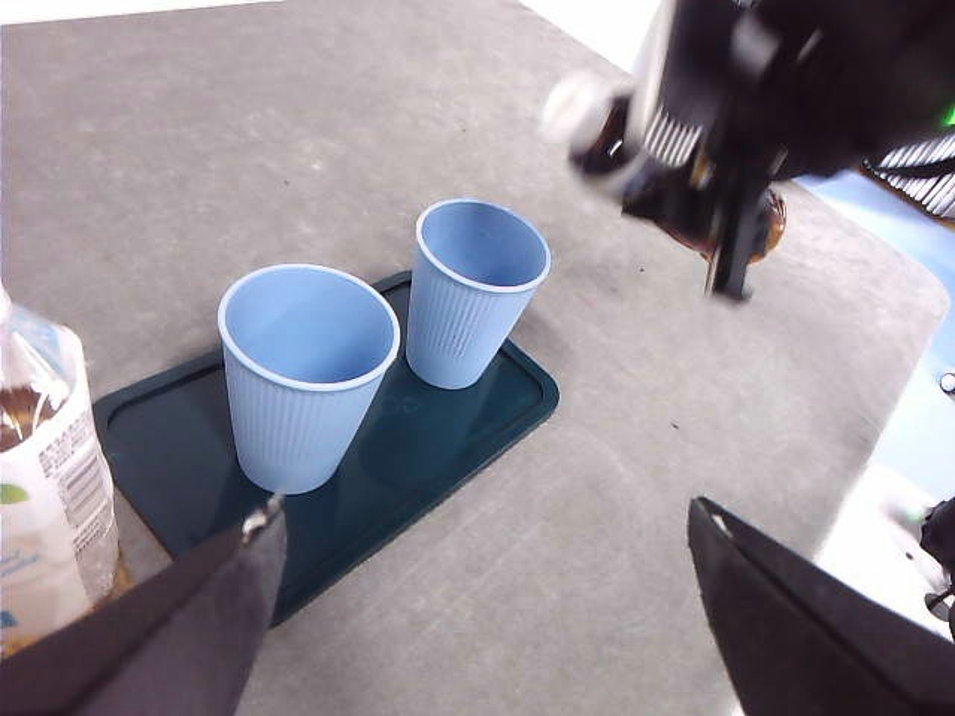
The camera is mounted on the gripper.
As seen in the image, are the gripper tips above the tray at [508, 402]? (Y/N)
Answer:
N
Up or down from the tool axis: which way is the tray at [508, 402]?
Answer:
down
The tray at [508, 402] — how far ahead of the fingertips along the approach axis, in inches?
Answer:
13.1
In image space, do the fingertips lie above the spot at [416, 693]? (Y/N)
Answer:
Y
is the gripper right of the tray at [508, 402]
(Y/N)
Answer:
N
